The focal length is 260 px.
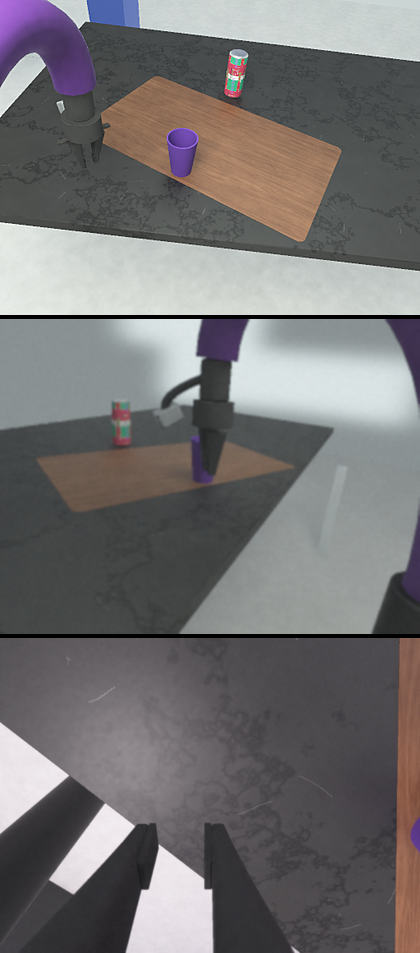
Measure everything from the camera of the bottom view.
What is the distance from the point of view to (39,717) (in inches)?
6.50

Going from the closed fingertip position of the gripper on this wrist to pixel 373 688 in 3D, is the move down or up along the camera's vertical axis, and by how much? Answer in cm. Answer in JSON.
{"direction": "up", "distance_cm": 7.7}

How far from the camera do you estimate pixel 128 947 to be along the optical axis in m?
1.871

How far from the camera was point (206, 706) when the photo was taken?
0.158 meters

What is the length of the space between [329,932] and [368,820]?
135 millimetres

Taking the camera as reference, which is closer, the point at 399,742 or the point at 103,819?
the point at 399,742

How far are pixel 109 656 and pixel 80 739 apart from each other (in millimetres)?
55

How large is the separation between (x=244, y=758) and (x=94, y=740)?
0.099 metres

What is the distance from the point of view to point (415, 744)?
0.543 feet

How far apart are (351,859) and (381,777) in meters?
0.075

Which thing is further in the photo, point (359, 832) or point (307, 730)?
point (359, 832)

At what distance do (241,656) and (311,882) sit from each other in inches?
7.39

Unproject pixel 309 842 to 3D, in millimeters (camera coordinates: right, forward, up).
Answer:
(79, 207, -38)

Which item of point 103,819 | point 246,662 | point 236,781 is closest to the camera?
point 246,662

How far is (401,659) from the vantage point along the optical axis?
14.3cm

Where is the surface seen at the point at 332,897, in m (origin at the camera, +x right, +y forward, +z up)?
(0.110, 0.236, -0.092)

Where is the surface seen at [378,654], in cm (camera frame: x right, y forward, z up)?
(9.1, 14.2, 7.7)

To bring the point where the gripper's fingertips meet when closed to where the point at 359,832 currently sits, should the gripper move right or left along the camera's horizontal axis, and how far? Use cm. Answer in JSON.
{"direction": "right", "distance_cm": 12.5}

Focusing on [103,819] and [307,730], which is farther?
[103,819]

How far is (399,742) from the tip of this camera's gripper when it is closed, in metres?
0.155

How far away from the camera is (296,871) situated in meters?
0.222

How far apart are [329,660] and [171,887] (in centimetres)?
157.3

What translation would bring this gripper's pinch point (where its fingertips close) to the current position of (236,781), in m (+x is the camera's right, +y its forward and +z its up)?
(0.029, 0.084, 0.025)

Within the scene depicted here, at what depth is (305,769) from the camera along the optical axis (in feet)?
0.579

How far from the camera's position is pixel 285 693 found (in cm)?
15.4

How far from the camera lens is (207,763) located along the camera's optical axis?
177 mm

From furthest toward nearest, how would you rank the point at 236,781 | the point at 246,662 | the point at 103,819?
the point at 103,819 > the point at 236,781 > the point at 246,662
